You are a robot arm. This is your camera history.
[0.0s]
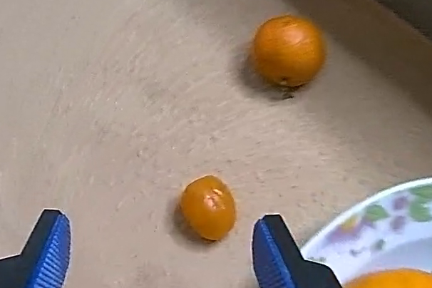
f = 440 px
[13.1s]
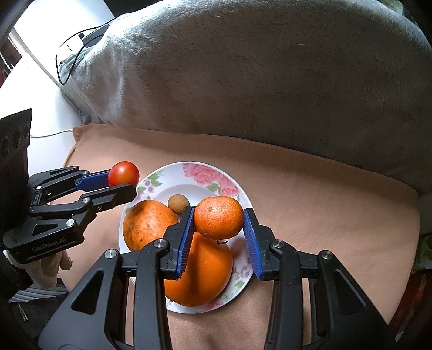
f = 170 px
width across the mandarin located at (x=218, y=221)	33 millimeters
